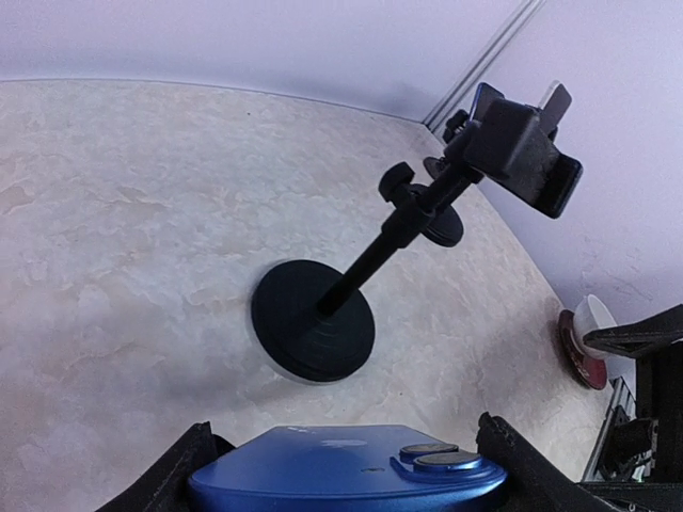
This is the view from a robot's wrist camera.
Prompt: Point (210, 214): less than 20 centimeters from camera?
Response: No.

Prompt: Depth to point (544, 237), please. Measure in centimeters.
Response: I'd say 72 centimeters.

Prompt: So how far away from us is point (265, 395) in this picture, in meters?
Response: 0.26 meters.

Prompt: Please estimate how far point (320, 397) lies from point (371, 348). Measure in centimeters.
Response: Roughly 7 centimeters.

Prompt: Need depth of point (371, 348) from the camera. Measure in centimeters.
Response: It's roughly 32 centimeters from the lens.

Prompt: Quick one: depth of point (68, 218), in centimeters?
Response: Estimated at 25 centimeters.

